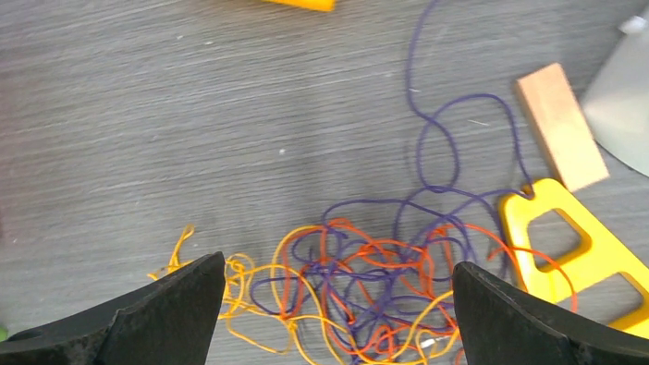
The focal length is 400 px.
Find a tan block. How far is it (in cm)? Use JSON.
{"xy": [560, 124], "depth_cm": 23.8}
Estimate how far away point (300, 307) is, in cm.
27.9
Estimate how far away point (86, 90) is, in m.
0.287
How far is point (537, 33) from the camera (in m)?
0.249
